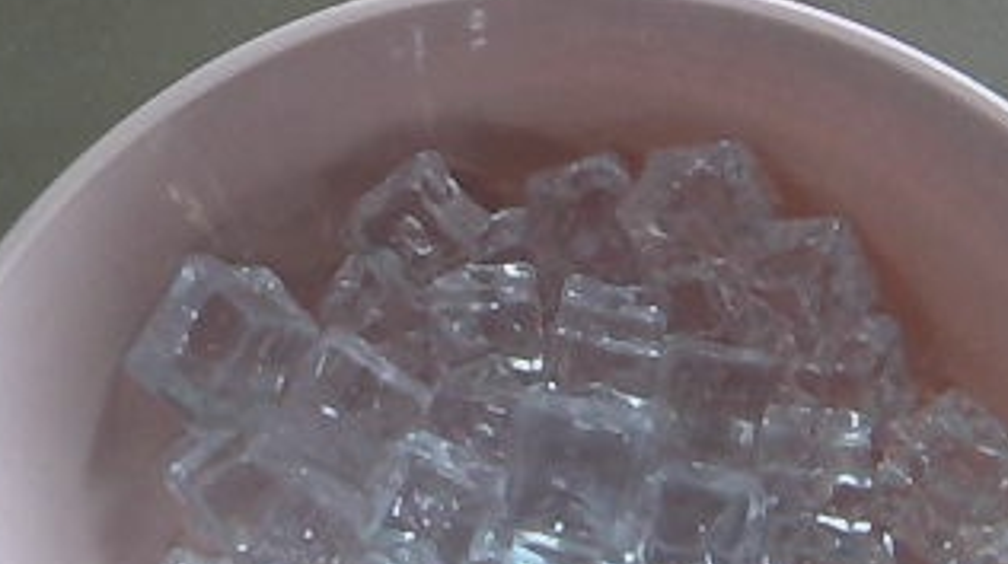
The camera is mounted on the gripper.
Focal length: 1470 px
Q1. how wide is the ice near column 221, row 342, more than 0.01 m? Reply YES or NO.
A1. YES

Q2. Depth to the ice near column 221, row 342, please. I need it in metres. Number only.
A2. 0.261

